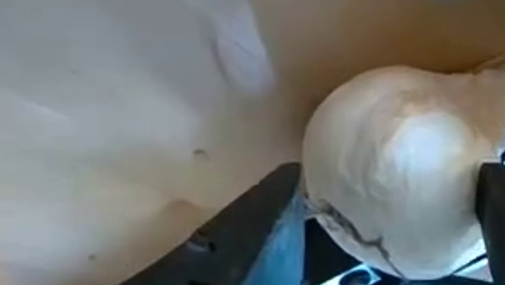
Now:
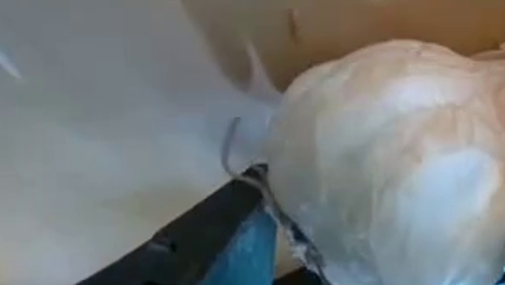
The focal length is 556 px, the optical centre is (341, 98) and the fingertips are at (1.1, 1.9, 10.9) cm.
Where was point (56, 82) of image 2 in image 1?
[9, 54]
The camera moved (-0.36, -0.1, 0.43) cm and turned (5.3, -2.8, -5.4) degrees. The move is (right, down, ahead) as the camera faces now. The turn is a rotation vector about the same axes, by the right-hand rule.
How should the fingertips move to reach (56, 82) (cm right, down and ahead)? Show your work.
In image 1: (9, 54)
Lens distortion: small
Without the rotation = (9, 54) rotated by (-5.3, 2.8, 5.4) degrees = (49, 77)
Shift in x = 49 - 56 = -7 px, too small to triangulate
Depth by eye: about 9.3 cm
Right of the camera = (x - centre x) * depth / focal length = (56 - 341) * 9.3 / 556 = -4.8 cm
Down from the camera = (y - centre y) * depth / focal length = (82 - 98) * 9.3 / 556 = -0.3 cm
From the fingertips = (right, down, depth) - fingertips = (-4.8, -0.3, 9.3) - (1.1, 1.9, 10.9) = (-5.9, -2.2, -1.6) cm
Between the fingers? no
